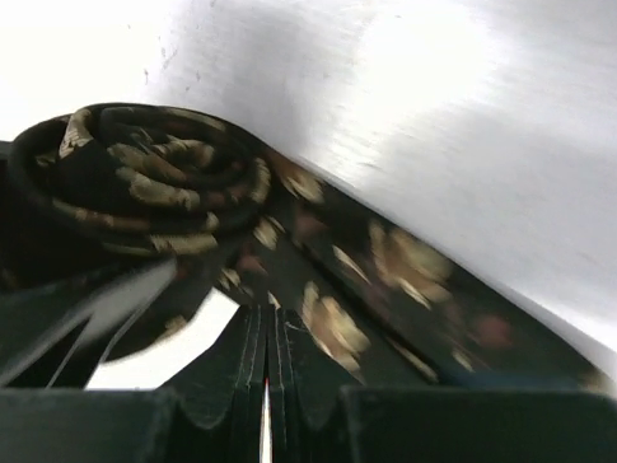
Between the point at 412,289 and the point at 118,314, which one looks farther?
the point at 412,289

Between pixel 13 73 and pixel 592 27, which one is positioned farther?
pixel 13 73

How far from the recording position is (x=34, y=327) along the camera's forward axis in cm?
9.4

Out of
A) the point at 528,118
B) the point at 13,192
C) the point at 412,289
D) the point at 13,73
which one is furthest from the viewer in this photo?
the point at 13,73

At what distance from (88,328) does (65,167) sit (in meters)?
0.041

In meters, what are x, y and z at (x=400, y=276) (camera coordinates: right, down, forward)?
(0.031, 0.015, 0.174)

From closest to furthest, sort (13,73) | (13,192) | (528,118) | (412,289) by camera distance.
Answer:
1. (13,192)
2. (528,118)
3. (412,289)
4. (13,73)

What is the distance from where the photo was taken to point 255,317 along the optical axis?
0.120m

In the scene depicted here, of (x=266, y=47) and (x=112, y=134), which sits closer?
(x=112, y=134)

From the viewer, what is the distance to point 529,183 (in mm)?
151

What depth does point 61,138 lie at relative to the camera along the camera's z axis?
13.0 centimetres

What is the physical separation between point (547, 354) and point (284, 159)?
0.108 metres

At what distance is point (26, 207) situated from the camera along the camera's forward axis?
0.390 ft

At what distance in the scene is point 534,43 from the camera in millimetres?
135

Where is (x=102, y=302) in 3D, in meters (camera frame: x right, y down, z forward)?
(-0.049, 0.017, 0.115)

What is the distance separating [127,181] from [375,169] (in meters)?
0.081

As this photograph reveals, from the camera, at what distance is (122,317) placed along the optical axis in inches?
5.23

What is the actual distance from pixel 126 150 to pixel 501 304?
12.7 cm

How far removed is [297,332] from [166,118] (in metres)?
0.084

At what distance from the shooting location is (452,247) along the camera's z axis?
0.169 meters

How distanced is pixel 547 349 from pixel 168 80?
0.525 ft

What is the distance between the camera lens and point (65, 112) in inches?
8.20

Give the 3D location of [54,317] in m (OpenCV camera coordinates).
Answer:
(-0.052, 0.018, 0.099)
